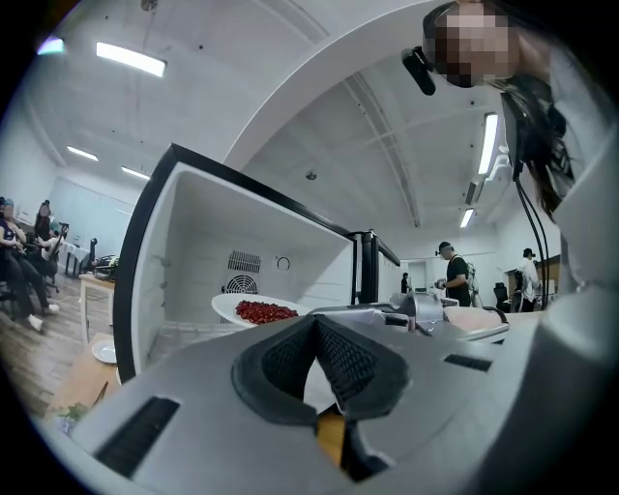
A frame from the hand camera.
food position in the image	<266, 312>
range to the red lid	Not visible
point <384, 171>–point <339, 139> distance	3.9 ft
